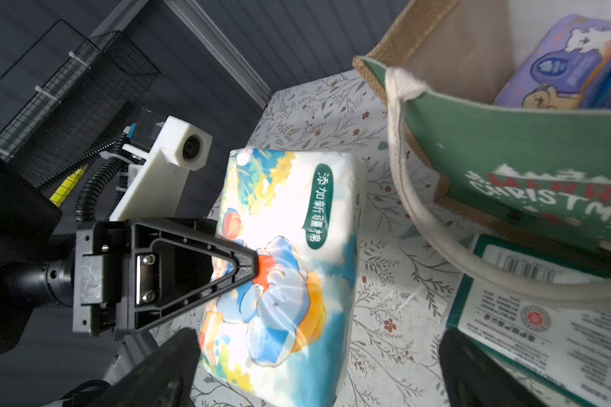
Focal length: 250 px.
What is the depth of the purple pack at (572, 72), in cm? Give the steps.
True size: about 6.0 cm
Edges: (538, 46), (596, 91)
Apparent size = sqrt((596 - 538)^2 + (91 - 46)^2) = 73 px
Depth = focal length * true size / apparent size = 250 * 6.0 / 73 = 20.5 cm
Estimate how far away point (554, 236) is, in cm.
23.5
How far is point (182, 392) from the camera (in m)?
0.086
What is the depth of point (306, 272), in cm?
14.7
